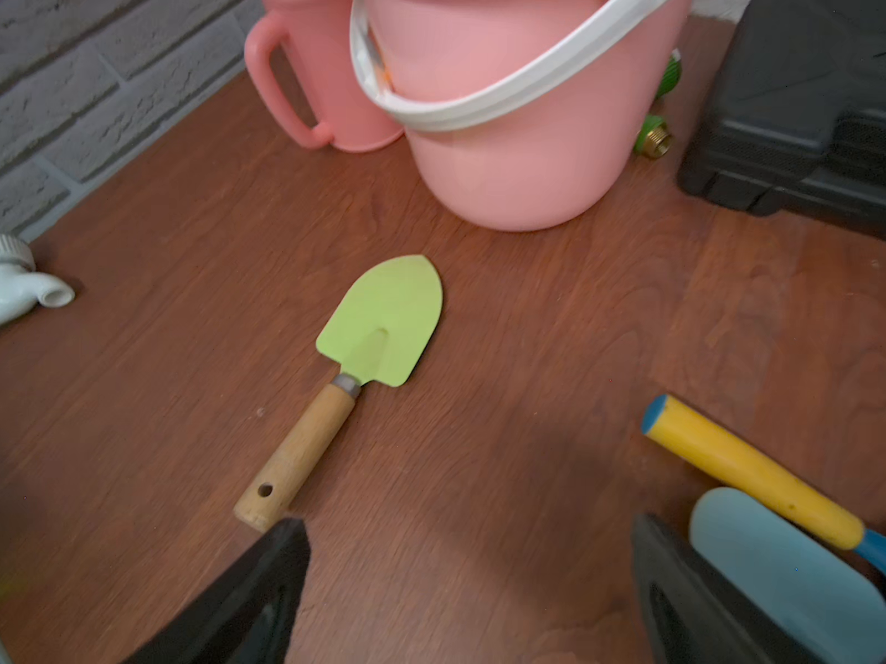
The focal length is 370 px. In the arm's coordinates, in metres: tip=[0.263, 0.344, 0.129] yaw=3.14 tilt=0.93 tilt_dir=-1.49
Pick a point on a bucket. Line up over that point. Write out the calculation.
Bucket: pixel (530, 79)
Going straight down, the gripper lands at: (498, 534)
Gap right in the picture ≈ 0.024 m
Gap up in the picture ≈ 0.163 m
Picture right, in the arm's axes = (cos(yaw), sin(yaw)) = (cos(3.14), sin(3.14)) = (-1.000, 0.002)
Picture up, in the arm's axes = (-sin(yaw), cos(yaw)) = (-0.002, -1.000)
Move = gap right × picture right + gap up × picture up = 0.024 × (-1.000, 0.002) + 0.163 × (-0.002, -1.000) = (-0.024, -0.163) m
Goal = tip + move = (0.263, 0.344) + (-0.024, -0.163) = (0.239, 0.181) m
Length of the move = √((-0.024)² + (-0.163)²) = 0.165 m
Lined up to begin with (within 0.02 m)? 0.165 ≥ 0.02, so no
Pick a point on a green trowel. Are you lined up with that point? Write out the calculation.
Green trowel: pixel (375, 335)
Going straight down, the gripper lands at: (498, 534)
Gap right in the picture ≈ -0.085 m
Gap up in the picture ≈ 0.117 m
Picture right, in the arm's axes = (cos(yaw), sin(yaw)) = (cos(3.14), sin(3.14)) = (-1.000, 0.002)
Picture up, in the arm's axes = (-sin(yaw), cos(yaw)) = (-0.002, -1.000)
Move = gap right × picture right + gap up × picture up = -0.085 × (-1.000, 0.002) + 0.117 × (-0.002, -1.000) = (0.085, -0.117) m
Goal = tip + move = (0.263, 0.344) + (0.085, -0.117) = (0.348, 0.227) m
Length of the move = √(0.085² + (-0.117)²) = 0.145 m
Lined up (within 0.02 m)? 0.145 ≥ 0.02, so no
